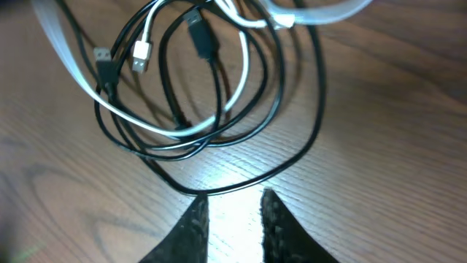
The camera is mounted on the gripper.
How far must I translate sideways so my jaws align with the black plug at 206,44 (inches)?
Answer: Seen from the wrist camera, the black plug at 206,44 is offset from the fingertips by 0.8 in to the left.
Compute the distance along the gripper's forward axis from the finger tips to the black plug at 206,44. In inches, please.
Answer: Ignoring sideways offset, the black plug at 206,44 is ahead of the fingertips along the approach axis by 4.9 in.
